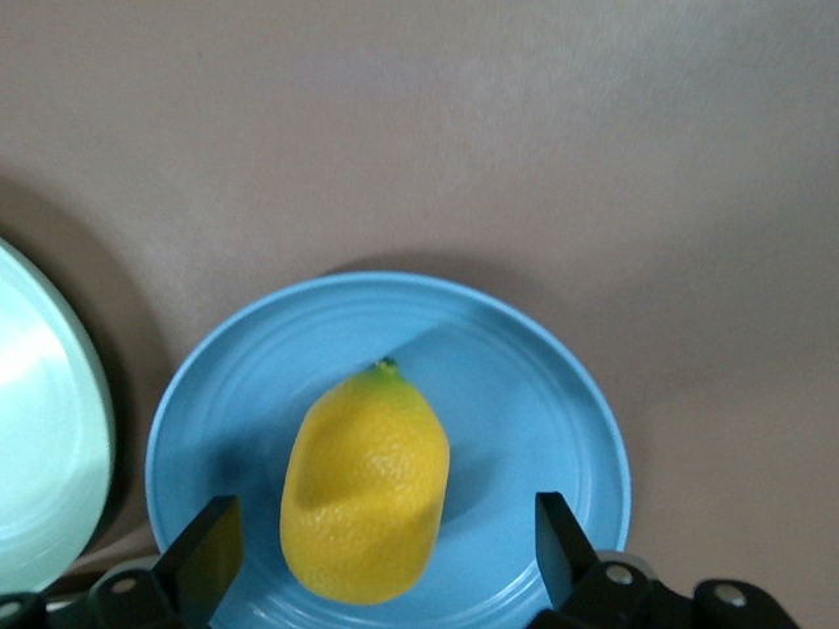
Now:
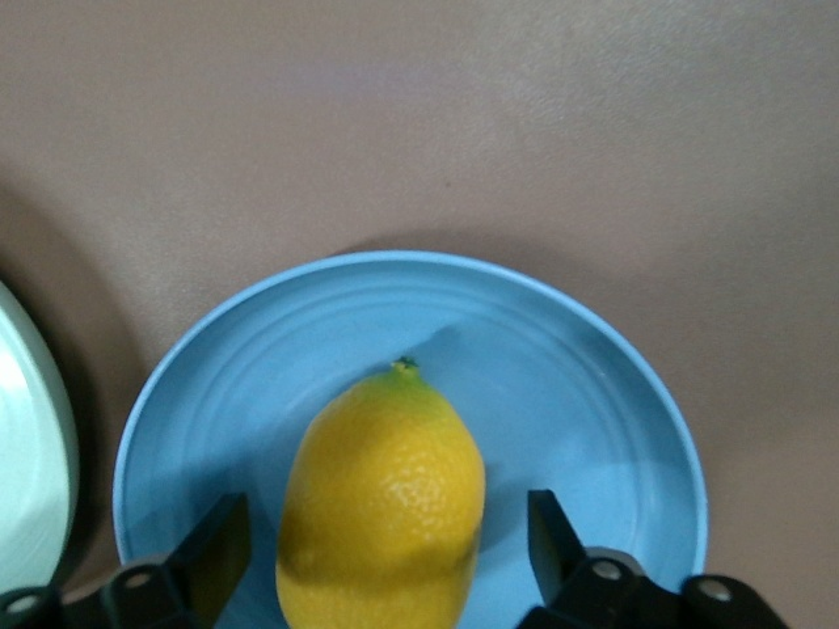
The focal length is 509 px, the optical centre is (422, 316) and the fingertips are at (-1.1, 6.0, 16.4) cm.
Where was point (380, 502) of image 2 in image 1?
[363, 471]
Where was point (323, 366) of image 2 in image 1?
[320, 362]
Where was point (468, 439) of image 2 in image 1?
[436, 424]
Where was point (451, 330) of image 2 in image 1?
[427, 335]
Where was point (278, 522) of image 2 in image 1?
[282, 487]
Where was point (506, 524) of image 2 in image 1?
[471, 496]
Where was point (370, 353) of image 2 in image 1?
[359, 352]
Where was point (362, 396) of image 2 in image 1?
[351, 388]
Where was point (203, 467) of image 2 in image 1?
[220, 441]
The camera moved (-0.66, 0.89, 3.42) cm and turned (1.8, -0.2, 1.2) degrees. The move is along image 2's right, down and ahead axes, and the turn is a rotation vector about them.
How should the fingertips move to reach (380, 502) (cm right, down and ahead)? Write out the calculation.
In image 1: (363, 471)
Lens distortion: small, but the parallax is too slight for a reliable depth
Estimated depth ≈ 12.6 cm
Right of the camera = (x − centre x) × depth / focal length = (380 − 422) × 12.6 / 509 = -1.0 cm
Down from the camera = (y − centre y) × depth / focal length = (502 − 316) × 12.6 / 509 = 4.6 cm
Offset = (right, down, depth) − fingertips = (-1.0, 4.6, 12.6) − (-1.1, 6.0, 16.4) = (0.1, -1.4, -3.8) cm
Is that point where the fingertips would close? maybe
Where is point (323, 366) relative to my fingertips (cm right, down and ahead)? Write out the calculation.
In image 1: (320, 362)
Lens distortion: small
With the camera's turn undone = (320, 362) rotated by (-1.8, 0.2, -1.2) degrees = (323, 380)
Shift in y = 380 − 366 = 14 px
Pixels from centre = 380 − 316 = 64 px
Depth = (focal length × move down − pixels from centre × move ahead) / shift = (509 × 0.89 − 64 × 3.42) / 14 = (453.01 − 218.88) / 14 = 234.13 / 14 = 16.7 cm
Right of the camera = (x − centre x) × depth / focal length = (323 − 422) × 16.7 / 509 = -3.2 cm
Down from the camera = (y − centre y) × depth / focal length = (366 − 316) × 16.7 / 509 = 1.6 cm
Offset = (right, down, depth) − fingertips = (-3.2, 1.6, 16.7) − (-1.1, 6.0, 16.4) = (-2.1, -4.4, 0.3) cm
Is that point where the fingertips would close? no
